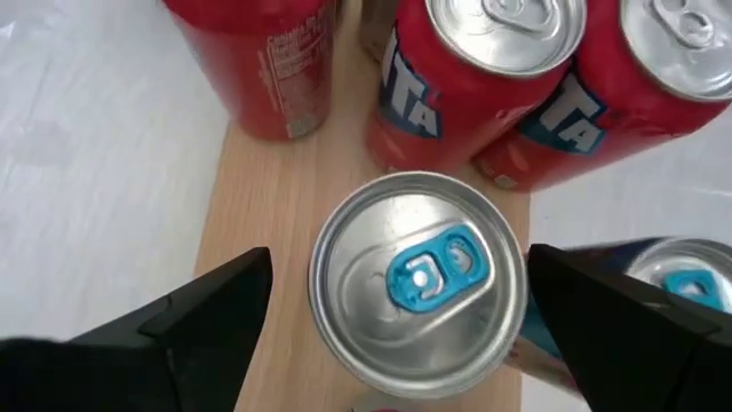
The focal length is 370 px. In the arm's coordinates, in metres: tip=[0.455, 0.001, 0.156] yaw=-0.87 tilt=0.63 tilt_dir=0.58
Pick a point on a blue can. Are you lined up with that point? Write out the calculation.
Blue can: at (418, 280)
Where the gripper would land if lowered straight down: (398, 269)
Gap right in the image ≈ 0.003 m
Gap up in the image ≈ -0.004 m
Image right, in the arm's axes = (cos(yaw), sin(yaw)) = (cos(-0.87), sin(-0.87)) = (0.645, -0.764)
Image up, in the arm's axes = (-sin(yaw), cos(yaw)) = (0.764, 0.645)
Move = gap right × image right + gap up × image up = 0.003 × (0.645, -0.764) + (-0.004) × (0.764, 0.645) = (-0.001, -0.005) m
New position = tip + move = (0.455, 0.001) + (-0.001, -0.005) = (0.454, -0.004) m
Distance to move = √((-0.001)² + (-0.005)²) = 0.005 m
Lined up (within 0.02 m)? 0.005 < 0.02, so yes
